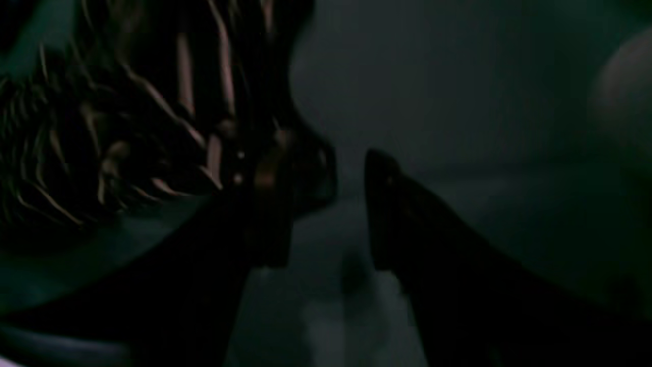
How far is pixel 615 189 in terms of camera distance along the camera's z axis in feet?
0.463

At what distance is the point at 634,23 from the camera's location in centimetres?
14.8

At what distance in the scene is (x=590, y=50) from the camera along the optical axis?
156 millimetres

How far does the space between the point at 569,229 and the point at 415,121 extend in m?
0.103

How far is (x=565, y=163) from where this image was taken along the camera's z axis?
0.151 m

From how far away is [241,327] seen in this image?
0.221 metres

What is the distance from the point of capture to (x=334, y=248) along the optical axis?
199mm

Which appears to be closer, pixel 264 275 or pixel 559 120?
pixel 559 120

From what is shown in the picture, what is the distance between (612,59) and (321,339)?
24.5 cm

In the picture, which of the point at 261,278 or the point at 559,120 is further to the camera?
the point at 261,278

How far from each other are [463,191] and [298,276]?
128 mm

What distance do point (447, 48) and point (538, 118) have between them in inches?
2.81

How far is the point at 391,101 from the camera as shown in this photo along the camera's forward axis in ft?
0.635

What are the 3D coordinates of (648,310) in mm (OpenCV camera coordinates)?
(154, 60, 130)

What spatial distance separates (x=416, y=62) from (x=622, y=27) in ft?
0.361

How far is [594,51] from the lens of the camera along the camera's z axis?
0.155 m

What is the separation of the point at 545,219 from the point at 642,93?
0.263ft

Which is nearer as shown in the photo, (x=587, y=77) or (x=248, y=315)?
(x=587, y=77)

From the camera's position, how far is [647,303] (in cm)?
13.0

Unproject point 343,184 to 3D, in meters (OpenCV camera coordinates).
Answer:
(0.012, 0.001, 0.200)

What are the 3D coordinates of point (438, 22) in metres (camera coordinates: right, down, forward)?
(0.077, -0.110, 0.190)
